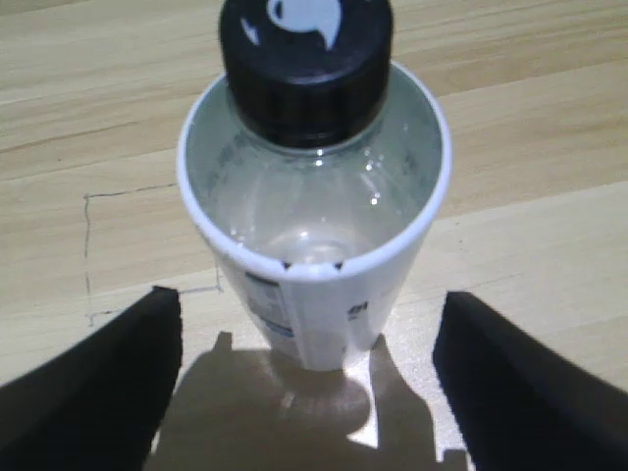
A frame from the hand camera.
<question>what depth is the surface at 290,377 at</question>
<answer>~23.7 centimetres</answer>
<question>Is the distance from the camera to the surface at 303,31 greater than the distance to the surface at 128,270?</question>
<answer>no</answer>
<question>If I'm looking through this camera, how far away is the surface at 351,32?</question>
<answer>~7.7 centimetres</answer>
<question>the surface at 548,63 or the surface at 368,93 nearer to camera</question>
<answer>the surface at 368,93</answer>
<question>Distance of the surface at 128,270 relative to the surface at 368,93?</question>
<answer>~21.8 centimetres</answer>
